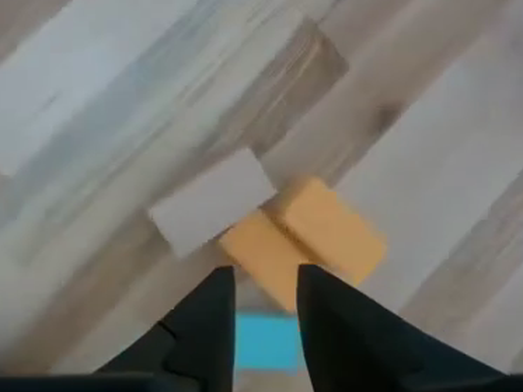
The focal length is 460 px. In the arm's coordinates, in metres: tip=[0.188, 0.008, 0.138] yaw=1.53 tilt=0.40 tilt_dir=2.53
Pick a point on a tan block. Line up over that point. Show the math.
Tan block: pixel (209, 199)
Spot straight below the gripper: (189, 241)
Error right in the image ≈ 0.010 m
Error up in the image ≈ 0.021 m
Image right, in the arm's axes = (cos(yaw), sin(yaw)) = (cos(1.53), sin(1.53)) = (0.041, 0.999)
Image up, in the arm's axes = (-sin(yaw), cos(yaw)) = (-0.999, 0.041)
Move = error right × image right + error up × image up = 0.010 × (0.041, 0.999) + 0.021 × (-0.999, 0.041) = (-0.021, 0.011) m
Target = tip + move = (0.188, 0.008) + (-0.021, 0.011) = (0.167, 0.019) m
Length of the move = √((-0.021)² + 0.011²) = 0.024 m
Lined up to begin with (within 0.02 m)? 0.024 ≥ 0.02, so no
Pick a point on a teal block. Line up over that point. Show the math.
Teal block: pixel (264, 340)
Spot straight below the gripper: (189, 241)
Error right in the image ≈ 0.044 m
Error up in the image ≈ -0.059 m
Image right, in the arm's axes = (cos(yaw), sin(yaw)) = (cos(1.53), sin(1.53)) = (0.041, 0.999)
Image up, in the arm's axes = (-sin(yaw), cos(yaw)) = (-0.999, 0.041)
Move = error right × image right + error up × image up = 0.044 × (0.041, 0.999) + (-0.059) × (-0.999, 0.041) = (0.061, 0.042) m
Target = tip + move = (0.188, 0.008) + (0.061, 0.042) = (0.249, 0.050) m
Length of the move = √(0.061² + 0.042²) = 0.074 m
Lined up to begin with (within 0.02 m)? 0.074 ≥ 0.02, so no
